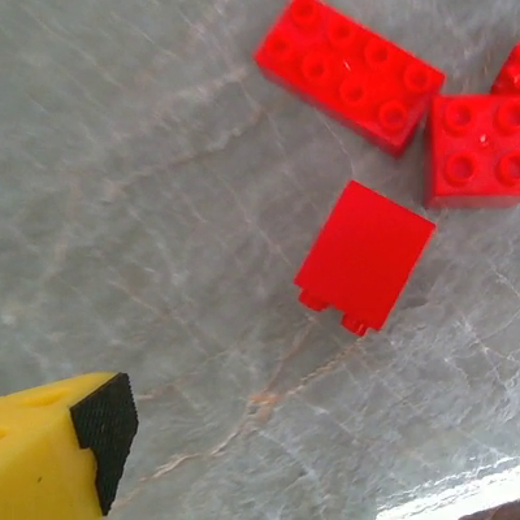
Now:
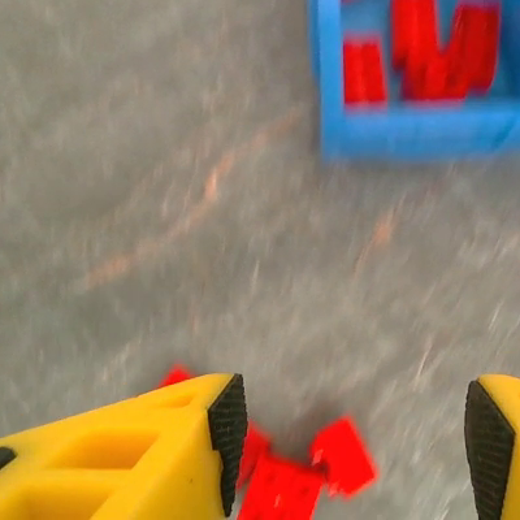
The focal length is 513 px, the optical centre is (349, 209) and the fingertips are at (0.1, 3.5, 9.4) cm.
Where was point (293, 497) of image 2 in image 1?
[502, 127]
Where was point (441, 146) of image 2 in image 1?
out of view
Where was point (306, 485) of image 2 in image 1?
[514, 108]
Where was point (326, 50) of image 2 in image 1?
out of view
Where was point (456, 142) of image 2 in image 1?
out of view
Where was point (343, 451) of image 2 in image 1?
out of view
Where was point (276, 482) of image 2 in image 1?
[471, 117]
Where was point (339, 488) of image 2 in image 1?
out of view
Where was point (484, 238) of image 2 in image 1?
out of view
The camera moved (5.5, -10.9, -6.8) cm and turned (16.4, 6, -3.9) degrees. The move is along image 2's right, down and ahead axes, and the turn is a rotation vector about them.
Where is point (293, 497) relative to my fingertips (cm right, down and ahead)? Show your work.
Same point in image 1: (502, 127)
Lens distortion: small
With the camera's turn undone = (502, 127) rotated by (-16.4, -6, 3.9) degrees = (445, 284)
Parallax in y = 284 − 497 = -213 px
Pixels from centre = 284 − 209 = 75 px
Depth = (focal length × move down − pixels from centre × move ahead) / parallax = (513 × (-10.9) − 75 × (-6.8)) / (-213) = (-5591.7 − (-510)) / (-213) = -5081.7 / (-213) = 23.9 cm
Right of the camera = (x − centre x) × depth / focal length = (293 − 349) × 23.9 / 513 = -2.6 cm
Down from the camera = (y − centre y) × depth / focal length = (497 − 209) × 23.9 / 513 = 13.4 cm
From the fingertips = (right, down, depth) − fingertips = (-2.6, 13.4, 23.9) − (0.1, 3.5, 9.4) = (-2.7, 9.9, 14.5) cm
Between the fingers? no
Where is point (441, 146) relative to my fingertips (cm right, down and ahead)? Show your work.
Same point in image 1: out of view, so can't triangulate
Depth by eye ≈ 31.1 cm
Right of the camera = (x − centre x) × depth / focal length = (441 − 349) × 31.1 / 513 = 5.6 cm
Down from the camera = (y − centre y) × depth / focal length = (146 − 209) × 31.1 / 513 = -3.8 cm
From the fingertips = (right, down, depth) − fingertips = (5.6, -3.8, 31.1) − (0.1, 3.5, 9.4) = (5.5, -7.3, 21.7) cm
Between the fingers? no
